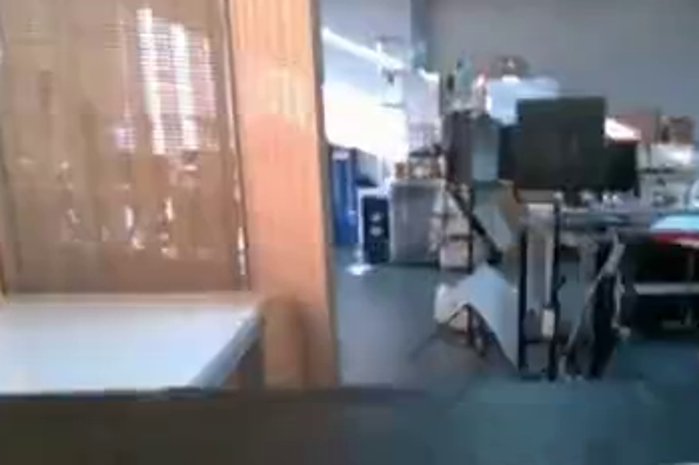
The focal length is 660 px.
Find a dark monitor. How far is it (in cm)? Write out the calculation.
Location: (559, 151)
Edges: (560, 99), (560, 189)
Size in the image = 189 - 99 = 90 px
Real size ≈ 31.8 cm
Distance = focal length * real size / size in the image = 660 * 31.8 / 90 = 233.2 cm
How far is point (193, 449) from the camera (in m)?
0.566
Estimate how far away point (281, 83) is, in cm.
114.6
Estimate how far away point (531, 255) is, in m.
3.860
